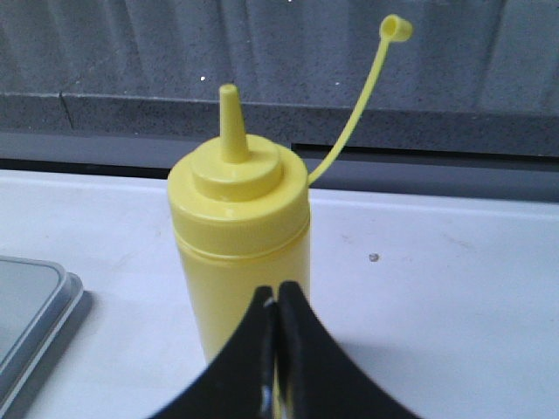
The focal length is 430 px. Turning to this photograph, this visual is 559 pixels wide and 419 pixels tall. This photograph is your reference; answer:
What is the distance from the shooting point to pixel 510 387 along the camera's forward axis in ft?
0.902

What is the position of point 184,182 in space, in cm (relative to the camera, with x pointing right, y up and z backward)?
(-3.7, 0.7, -17.3)

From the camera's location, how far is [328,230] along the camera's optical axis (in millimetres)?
396

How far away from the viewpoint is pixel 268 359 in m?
0.079

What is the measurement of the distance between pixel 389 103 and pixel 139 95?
23.3 centimetres

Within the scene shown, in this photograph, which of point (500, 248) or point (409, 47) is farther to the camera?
point (409, 47)

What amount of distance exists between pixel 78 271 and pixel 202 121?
0.172m

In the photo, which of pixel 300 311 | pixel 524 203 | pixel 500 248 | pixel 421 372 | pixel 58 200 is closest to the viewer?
pixel 300 311

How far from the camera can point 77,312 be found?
0.333m

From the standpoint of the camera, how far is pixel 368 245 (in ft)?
1.244

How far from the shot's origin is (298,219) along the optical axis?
0.169 m

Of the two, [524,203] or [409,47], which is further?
[409,47]

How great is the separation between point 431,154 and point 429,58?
0.125 meters

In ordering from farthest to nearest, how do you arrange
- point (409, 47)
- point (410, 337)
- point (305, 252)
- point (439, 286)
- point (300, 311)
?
point (409, 47) > point (439, 286) > point (410, 337) > point (305, 252) > point (300, 311)

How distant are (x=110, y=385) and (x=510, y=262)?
0.319 metres

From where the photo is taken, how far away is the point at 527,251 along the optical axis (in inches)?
14.42

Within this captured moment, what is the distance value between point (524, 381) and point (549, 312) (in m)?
0.067

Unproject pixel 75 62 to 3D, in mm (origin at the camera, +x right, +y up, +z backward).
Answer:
(-226, 154, -488)

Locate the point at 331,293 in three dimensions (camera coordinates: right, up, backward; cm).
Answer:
(4.3, -7.4, -33.9)

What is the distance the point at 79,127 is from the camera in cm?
43.9

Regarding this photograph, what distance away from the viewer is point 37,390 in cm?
28.5

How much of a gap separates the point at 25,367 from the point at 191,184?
7.87 inches

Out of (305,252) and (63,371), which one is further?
(63,371)
